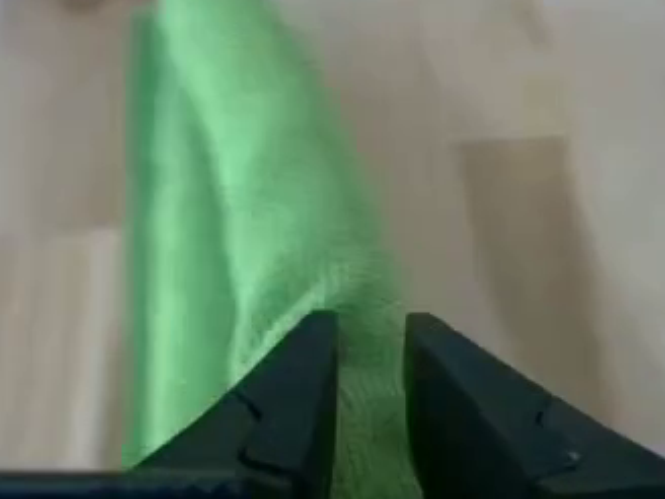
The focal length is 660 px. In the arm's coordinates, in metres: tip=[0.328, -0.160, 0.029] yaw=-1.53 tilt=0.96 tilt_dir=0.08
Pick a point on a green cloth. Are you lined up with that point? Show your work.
Green cloth: at (256, 244)
Where the gripper would land if lowered vertically: (378, 424)
Gap right in the image ~ -0.023 m
Gap up in the image ~ 0.024 m
Image right, in the arm's axes = (cos(yaw), sin(yaw)) = (cos(-1.53), sin(-1.53)) = (0.041, -0.999)
Image up, in the arm's axes = (-sin(yaw), cos(yaw)) = (0.999, 0.041)
Move = gap right * image right + gap up * image up = -0.023 * (0.041, -0.999) + 0.024 * (0.999, 0.041) = (0.023, 0.024) m
Goal = tip + move = (0.328, -0.160) + (0.023, 0.024) = (0.351, -0.136) m
Length of the move = sqrt(0.023**2 + 0.024**2) = 0.033 m
Lined up (within 0.02 m)? 0.033 >= 0.02, so no
